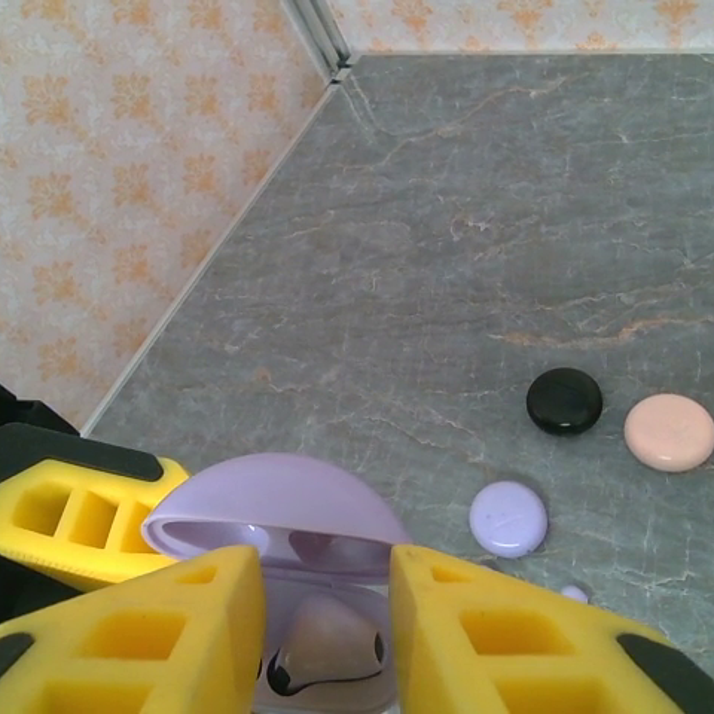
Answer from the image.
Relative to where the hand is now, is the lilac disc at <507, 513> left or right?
Confirmed: right.

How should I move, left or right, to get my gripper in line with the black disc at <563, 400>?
I'd say right.

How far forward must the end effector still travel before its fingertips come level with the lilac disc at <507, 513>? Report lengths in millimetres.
The lilac disc at <507, 513>: 224 millimetres.

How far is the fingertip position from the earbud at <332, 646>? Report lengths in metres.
The gap is 0.014 metres.

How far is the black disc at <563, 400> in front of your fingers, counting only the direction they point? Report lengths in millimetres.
271 millimetres in the pointing direction.

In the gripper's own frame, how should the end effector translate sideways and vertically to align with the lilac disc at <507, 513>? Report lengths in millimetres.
Go 122 millimetres to the right and 186 millimetres down.

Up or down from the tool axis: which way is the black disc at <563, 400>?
For pointing at the black disc at <563, 400>, the required vertical shift in the gripper's frame is down.

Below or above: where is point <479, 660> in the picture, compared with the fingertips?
In the picture, point <479, 660> is below the fingertips.

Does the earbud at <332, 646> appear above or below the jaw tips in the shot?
The earbud at <332, 646> appears below the jaw tips in the shot.

